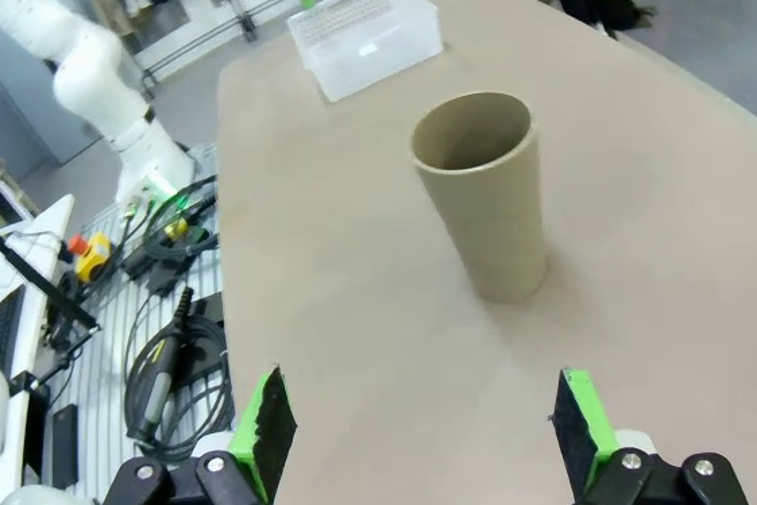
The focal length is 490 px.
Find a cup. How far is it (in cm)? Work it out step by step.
Location: (485, 211)
Edges: (441, 215), (539, 182)
Span in pixels = sqrt((539 - 441)^2 + (215 - 182)^2) = 103 px
Physical span: about 7.0 cm
Distance from the camera = focal length * physical span / span in pixels = 490 * 7.0 / 103 = 33.3 cm
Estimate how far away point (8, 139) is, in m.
3.222
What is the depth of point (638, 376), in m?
0.326
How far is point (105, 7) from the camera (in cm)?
292.6
